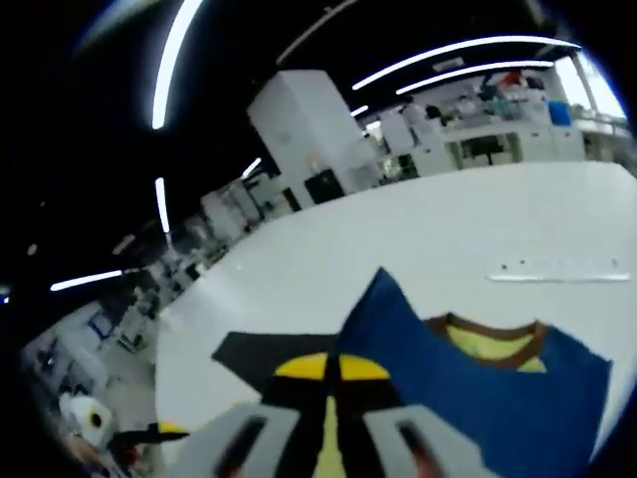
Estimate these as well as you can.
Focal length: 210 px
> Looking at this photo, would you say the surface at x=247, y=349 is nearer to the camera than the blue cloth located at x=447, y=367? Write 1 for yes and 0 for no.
0
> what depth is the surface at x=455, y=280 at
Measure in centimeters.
I'd estimate 27.4 cm.
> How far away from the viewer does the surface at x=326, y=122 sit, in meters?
2.358 m, roughly.
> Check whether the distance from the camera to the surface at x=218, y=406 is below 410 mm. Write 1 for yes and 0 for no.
1
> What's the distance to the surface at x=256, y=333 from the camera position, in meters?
It's 0.404 m away.
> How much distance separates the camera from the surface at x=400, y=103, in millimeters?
Maybe 4444 mm.
